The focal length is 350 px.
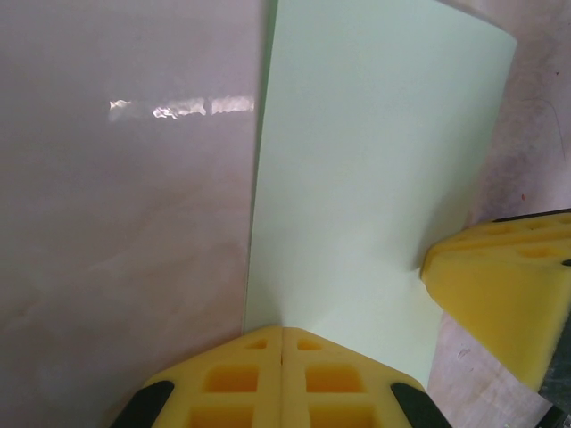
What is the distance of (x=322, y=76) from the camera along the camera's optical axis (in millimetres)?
77

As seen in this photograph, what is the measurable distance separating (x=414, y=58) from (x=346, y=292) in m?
0.068

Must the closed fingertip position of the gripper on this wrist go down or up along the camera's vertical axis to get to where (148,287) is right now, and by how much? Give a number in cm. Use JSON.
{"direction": "up", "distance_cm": 2.0}

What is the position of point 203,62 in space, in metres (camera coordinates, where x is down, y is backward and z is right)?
(-0.027, -0.062, -0.013)

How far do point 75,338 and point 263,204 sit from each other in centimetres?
4.4

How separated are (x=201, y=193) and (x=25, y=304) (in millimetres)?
35

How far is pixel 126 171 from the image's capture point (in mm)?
60

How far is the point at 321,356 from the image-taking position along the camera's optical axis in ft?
0.243

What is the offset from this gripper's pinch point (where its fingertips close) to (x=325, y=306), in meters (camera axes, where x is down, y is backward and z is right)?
(-0.008, -0.008, 0.012)

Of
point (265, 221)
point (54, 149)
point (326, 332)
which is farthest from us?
point (326, 332)

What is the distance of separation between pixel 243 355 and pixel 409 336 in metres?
0.089

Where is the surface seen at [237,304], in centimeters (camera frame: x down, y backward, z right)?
(2.1, -8.3, -1.0)

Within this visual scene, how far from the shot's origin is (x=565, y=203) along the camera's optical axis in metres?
0.204

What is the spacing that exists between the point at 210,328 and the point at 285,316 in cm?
2.2

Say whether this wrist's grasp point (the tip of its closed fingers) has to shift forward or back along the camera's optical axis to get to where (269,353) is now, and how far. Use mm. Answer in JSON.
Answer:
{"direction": "back", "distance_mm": 19}

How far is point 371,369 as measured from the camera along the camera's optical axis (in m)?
0.069

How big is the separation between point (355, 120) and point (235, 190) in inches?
1.43

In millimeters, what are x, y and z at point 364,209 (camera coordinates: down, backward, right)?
(-2, -99, 24)

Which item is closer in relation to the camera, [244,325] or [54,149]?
[54,149]

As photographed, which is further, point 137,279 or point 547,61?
point 547,61

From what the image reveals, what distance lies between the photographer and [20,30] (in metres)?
0.047

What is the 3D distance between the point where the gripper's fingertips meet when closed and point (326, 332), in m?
0.018

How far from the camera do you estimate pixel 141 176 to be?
0.061 meters

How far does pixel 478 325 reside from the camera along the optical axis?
9.9cm

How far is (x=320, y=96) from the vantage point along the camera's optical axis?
79mm

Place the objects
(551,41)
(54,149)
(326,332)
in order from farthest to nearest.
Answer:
(551,41)
(326,332)
(54,149)

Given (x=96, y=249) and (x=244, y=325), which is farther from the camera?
(x=244, y=325)
